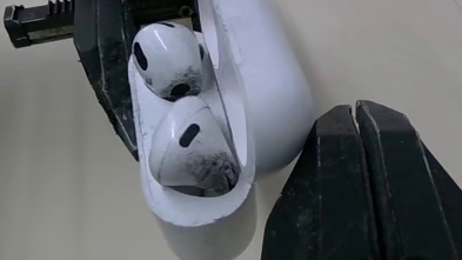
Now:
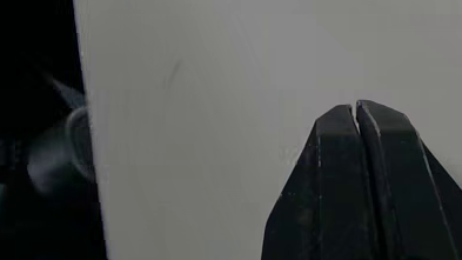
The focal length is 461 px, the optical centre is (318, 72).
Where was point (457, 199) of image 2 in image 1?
on the gripper
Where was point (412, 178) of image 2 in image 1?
on the gripper
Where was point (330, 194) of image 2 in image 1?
on the gripper
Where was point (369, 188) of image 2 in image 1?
on the gripper
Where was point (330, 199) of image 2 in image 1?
on the gripper
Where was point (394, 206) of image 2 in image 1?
on the gripper
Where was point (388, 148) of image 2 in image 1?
on the gripper
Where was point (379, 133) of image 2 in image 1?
on the gripper
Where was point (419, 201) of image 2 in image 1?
on the gripper
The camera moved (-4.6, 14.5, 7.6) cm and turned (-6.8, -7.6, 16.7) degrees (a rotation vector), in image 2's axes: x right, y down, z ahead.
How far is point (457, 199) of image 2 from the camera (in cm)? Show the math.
In image 1: it moves with the camera, so can't triangulate
Estimated depth ≈ 6.8 cm
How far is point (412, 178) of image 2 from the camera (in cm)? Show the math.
In image 1: it moves with the camera, so can't triangulate
Estimated depth ≈ 6.8 cm
